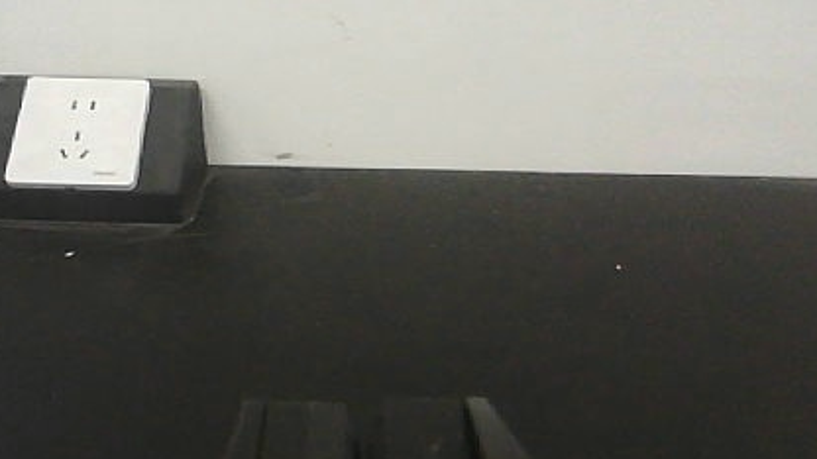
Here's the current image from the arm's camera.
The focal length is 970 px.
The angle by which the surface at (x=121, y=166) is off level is 31°.
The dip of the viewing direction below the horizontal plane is 31°.
